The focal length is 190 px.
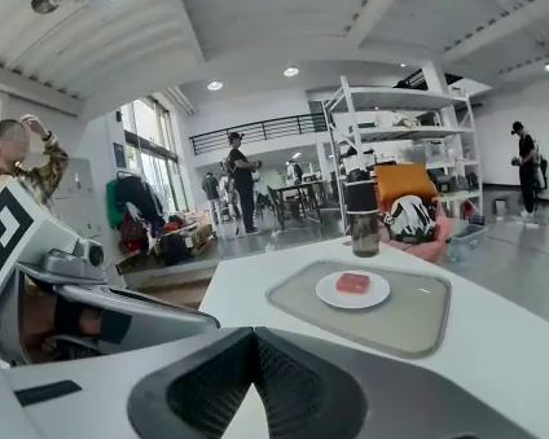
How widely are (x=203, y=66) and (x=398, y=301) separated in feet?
9.320

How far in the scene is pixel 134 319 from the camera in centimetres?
9.4

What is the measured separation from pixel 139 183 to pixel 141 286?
1.645 metres

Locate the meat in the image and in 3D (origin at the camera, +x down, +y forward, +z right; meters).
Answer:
(355, 285), at (0.133, 0.376, 0.167)

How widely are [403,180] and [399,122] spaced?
781 millimetres

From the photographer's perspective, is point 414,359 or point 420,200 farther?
point 420,200

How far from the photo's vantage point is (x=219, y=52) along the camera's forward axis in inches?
75.95

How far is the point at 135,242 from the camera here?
2.504 meters

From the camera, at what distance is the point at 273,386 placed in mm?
79

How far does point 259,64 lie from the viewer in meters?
2.122

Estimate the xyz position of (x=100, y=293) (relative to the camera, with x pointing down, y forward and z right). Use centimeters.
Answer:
(5.0, 9.9, -11.8)

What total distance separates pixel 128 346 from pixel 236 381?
74 mm

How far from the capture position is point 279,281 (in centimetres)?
49.6

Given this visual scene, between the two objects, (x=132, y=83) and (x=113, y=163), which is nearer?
(x=132, y=83)

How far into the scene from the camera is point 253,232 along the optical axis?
12.134 feet

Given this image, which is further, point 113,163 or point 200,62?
point 113,163

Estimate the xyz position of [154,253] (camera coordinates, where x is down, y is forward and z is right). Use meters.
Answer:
(0.506, 2.656, -1.837)

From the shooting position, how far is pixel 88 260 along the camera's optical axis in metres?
0.115
